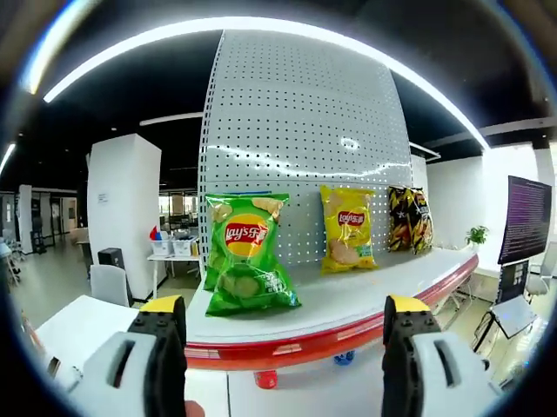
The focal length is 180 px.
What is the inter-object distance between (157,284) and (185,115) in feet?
9.030

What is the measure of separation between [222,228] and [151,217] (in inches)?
124.80

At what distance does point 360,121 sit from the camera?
50.0cm

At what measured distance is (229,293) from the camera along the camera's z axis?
0.206m

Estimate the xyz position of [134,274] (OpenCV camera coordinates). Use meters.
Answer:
(-2.120, 0.907, 1.829)

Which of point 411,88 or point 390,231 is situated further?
point 411,88

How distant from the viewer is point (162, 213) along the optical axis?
14.566ft

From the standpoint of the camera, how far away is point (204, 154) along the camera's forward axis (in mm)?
405

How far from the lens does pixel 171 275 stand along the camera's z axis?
310.8 cm

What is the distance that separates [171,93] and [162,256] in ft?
7.896

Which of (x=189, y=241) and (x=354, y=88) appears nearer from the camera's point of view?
(x=354, y=88)

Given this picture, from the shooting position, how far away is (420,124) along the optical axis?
256.8 cm

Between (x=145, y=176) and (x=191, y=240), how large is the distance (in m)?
1.407

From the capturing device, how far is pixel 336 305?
0.748 ft

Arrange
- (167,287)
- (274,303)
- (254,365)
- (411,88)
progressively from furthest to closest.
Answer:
(167,287) > (411,88) > (274,303) > (254,365)

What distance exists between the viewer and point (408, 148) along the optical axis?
0.553 m

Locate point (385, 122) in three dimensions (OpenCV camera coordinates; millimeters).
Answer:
(357, -313, 524)

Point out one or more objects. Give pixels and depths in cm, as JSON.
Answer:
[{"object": "red-edged top shelf", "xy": [348, 300], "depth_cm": 24.0}, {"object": "green chip bag", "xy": [247, 264], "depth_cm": 20.5}]
